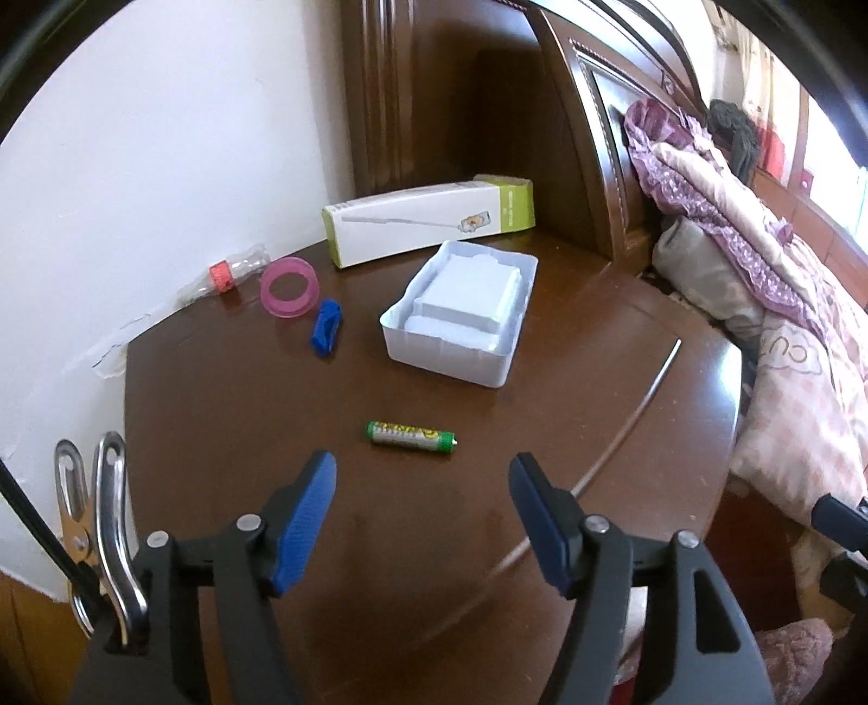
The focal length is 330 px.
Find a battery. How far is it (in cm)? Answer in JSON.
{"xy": [411, 435], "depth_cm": 15.9}
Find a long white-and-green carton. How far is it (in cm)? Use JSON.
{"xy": [429, 223], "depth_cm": 28.5}
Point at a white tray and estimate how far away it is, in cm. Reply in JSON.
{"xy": [461, 315], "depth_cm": 18.7}
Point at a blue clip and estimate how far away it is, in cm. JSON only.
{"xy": [326, 328], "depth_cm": 21.7}
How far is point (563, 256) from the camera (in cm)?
30.1
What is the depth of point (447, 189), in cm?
28.0
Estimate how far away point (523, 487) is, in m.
0.097
